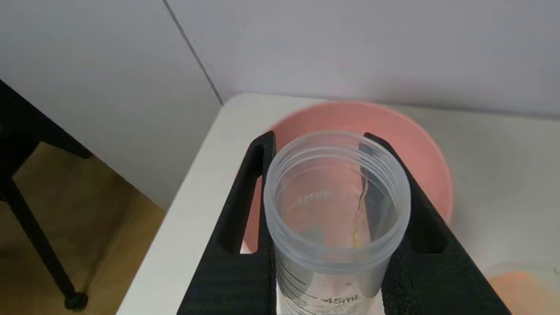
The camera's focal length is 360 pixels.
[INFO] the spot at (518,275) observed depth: 25.3 cm
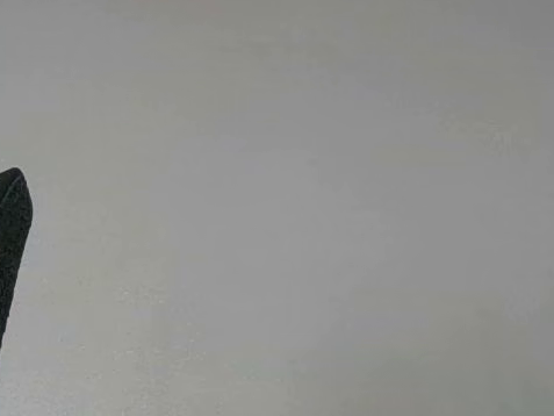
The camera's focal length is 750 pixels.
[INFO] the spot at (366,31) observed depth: 40.4 cm
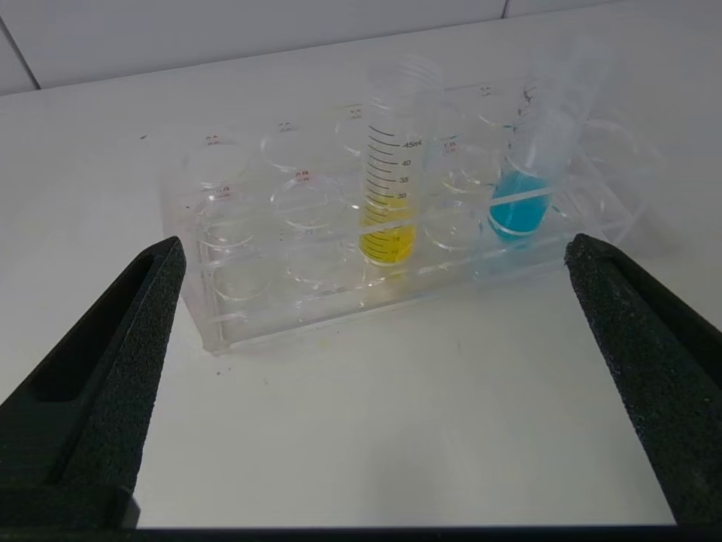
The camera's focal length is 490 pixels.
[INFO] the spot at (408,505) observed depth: 21.7 cm
